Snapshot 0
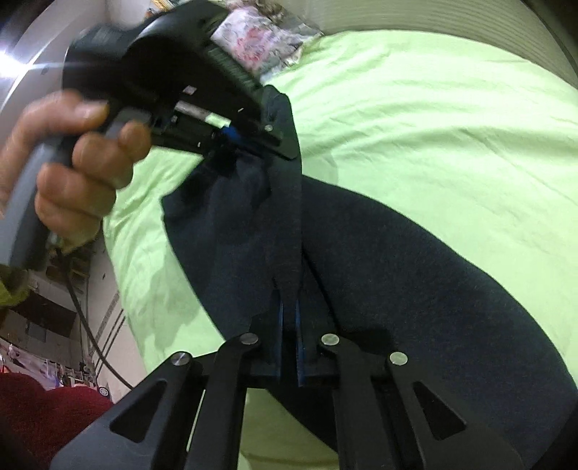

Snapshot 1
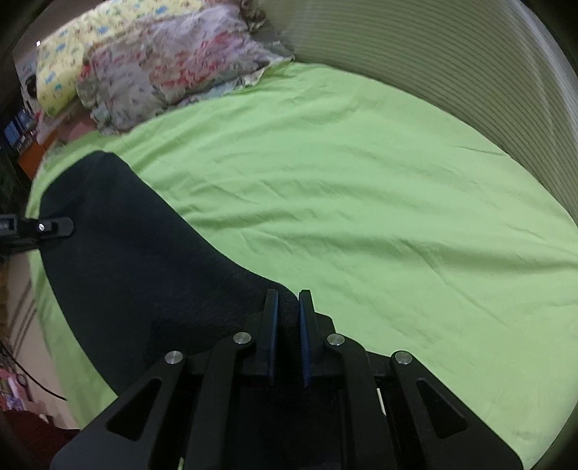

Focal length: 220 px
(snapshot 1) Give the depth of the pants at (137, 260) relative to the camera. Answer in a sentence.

The depth is 14 centimetres.

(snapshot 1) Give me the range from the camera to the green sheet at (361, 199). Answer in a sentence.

It's 17 centimetres away.

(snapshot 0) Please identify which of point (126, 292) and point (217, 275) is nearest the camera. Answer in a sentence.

Point (217, 275) is nearer the lens.

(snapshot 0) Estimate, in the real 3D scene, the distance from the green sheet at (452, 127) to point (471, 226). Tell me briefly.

9 centimetres or so.

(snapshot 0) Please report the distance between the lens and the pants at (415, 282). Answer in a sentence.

It's 11 centimetres away.

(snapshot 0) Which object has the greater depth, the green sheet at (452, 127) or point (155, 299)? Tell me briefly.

Farther: point (155, 299)

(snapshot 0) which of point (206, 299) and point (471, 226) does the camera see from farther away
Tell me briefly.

point (206, 299)

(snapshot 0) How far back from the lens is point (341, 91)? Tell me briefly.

22 centimetres or so.

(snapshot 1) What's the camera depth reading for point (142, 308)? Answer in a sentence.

It's about 13 centimetres away.

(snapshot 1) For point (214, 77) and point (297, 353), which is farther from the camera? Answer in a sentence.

It's point (214, 77).

